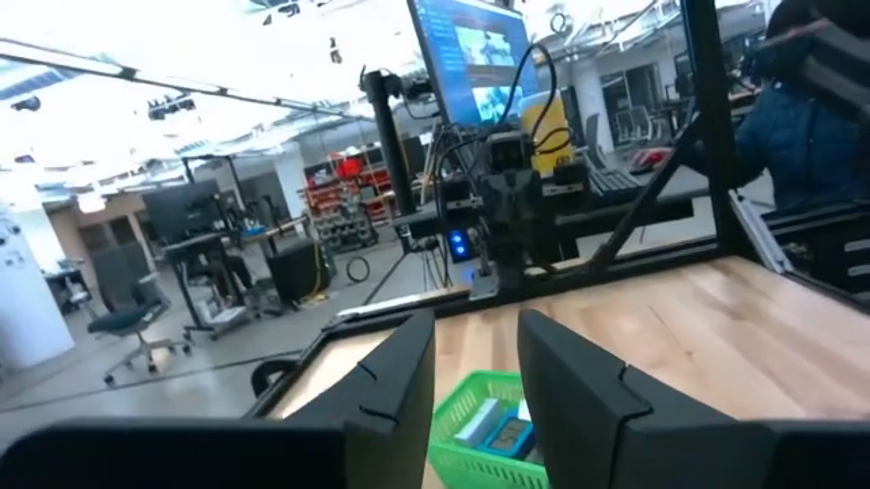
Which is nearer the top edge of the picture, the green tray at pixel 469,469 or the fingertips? the fingertips
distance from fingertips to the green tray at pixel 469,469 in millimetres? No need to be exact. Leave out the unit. 277
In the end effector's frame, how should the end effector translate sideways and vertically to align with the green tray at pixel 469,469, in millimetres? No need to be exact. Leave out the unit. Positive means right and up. (13, -222)
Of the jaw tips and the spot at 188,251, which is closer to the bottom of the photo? the jaw tips
